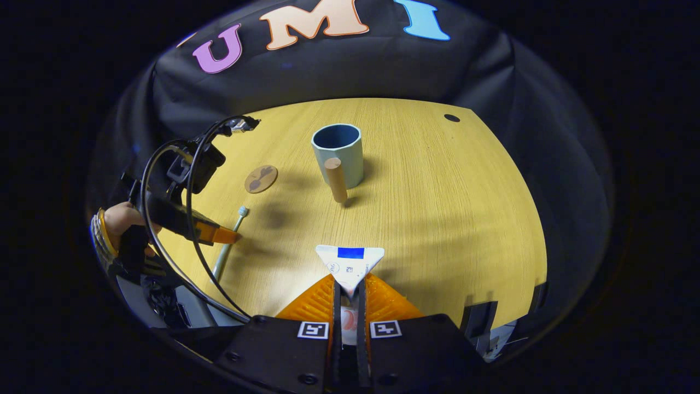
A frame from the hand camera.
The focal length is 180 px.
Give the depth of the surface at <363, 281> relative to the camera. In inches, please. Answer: 4.5 inches
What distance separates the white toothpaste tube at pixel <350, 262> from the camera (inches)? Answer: 4.9 inches
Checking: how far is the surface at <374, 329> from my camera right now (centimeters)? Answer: 6.0 centimeters
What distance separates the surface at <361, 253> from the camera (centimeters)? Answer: 12.9 centimeters
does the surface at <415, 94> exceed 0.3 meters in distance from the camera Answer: yes
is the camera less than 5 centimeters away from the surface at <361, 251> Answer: no
